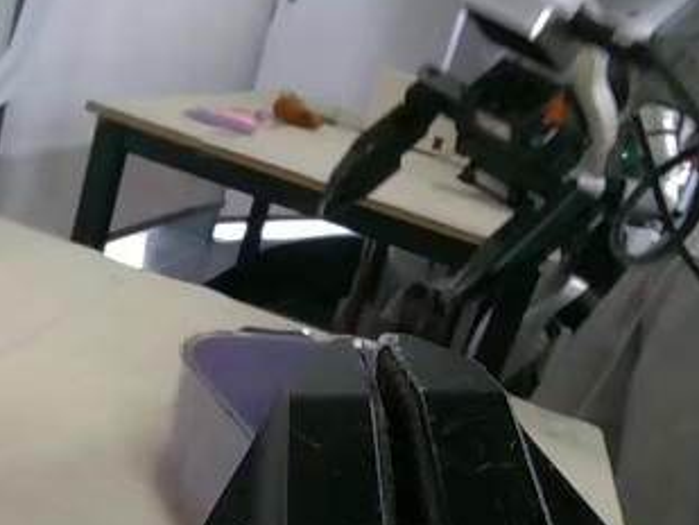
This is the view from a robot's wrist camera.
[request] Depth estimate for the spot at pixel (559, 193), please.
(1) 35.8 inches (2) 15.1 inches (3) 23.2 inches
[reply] (2) 15.1 inches
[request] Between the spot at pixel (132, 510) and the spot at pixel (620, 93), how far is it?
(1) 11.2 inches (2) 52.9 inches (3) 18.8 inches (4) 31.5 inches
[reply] (1) 11.2 inches
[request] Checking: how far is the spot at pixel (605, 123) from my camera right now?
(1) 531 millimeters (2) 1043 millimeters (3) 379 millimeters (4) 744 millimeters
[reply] (3) 379 millimeters
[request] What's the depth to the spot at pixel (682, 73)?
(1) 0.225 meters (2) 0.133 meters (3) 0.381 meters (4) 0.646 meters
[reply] (3) 0.381 meters
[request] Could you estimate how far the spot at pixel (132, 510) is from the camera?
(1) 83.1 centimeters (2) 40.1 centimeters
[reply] (2) 40.1 centimeters
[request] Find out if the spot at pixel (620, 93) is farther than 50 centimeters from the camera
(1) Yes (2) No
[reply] (2) No
